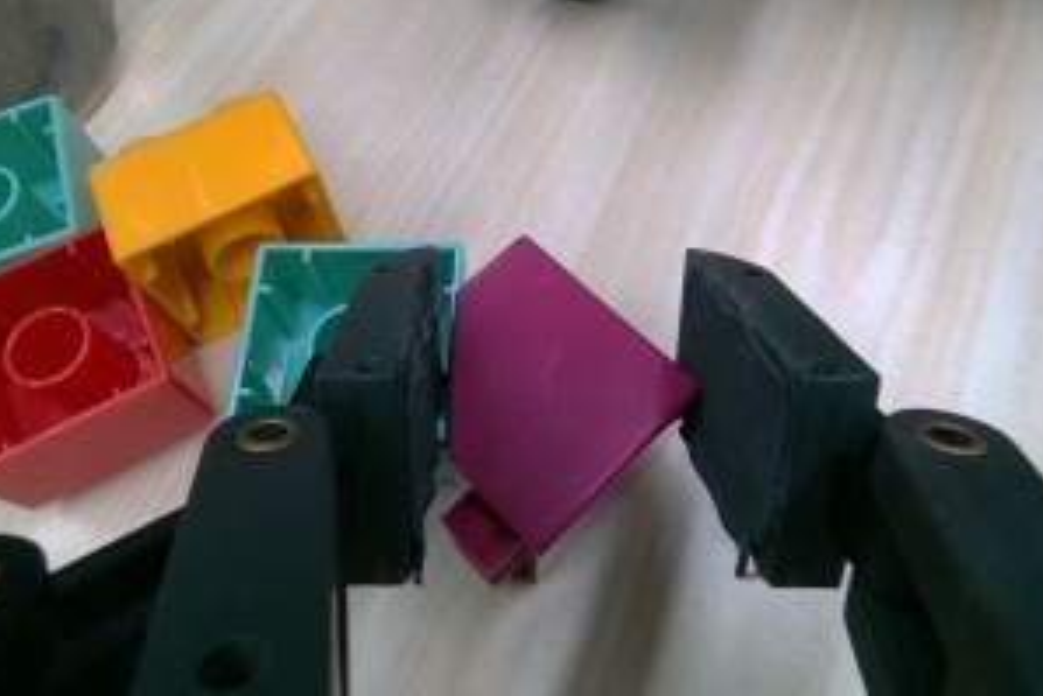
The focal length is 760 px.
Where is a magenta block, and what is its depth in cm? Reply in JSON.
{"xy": [551, 389], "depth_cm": 9.0}
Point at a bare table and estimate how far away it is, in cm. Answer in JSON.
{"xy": [981, 173], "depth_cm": 14.5}
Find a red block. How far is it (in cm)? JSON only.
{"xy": [54, 372], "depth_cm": 11.9}
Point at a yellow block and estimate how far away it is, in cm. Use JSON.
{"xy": [215, 208], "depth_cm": 11.2}
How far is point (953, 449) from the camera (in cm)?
6.3
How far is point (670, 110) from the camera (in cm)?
15.6
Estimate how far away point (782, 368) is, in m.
0.071
